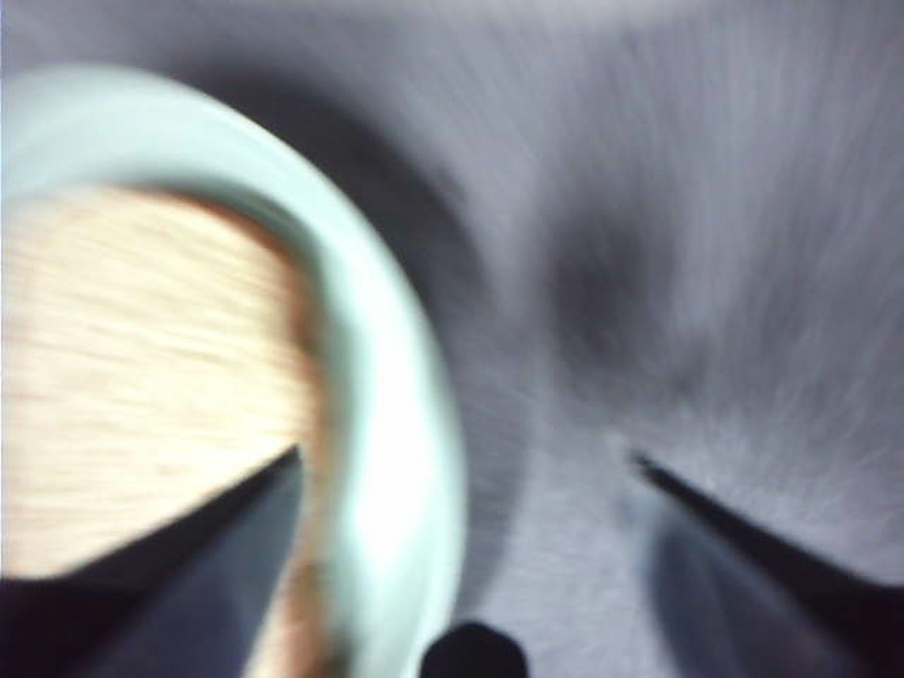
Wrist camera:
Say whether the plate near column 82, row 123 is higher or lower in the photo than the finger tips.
In the photo, the plate near column 82, row 123 appears higher than the finger tips.
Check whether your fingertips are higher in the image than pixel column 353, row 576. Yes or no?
Yes.
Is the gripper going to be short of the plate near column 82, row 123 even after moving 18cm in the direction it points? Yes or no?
no
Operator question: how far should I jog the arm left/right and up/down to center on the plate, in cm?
Jog 11cm to the left and 6cm up.
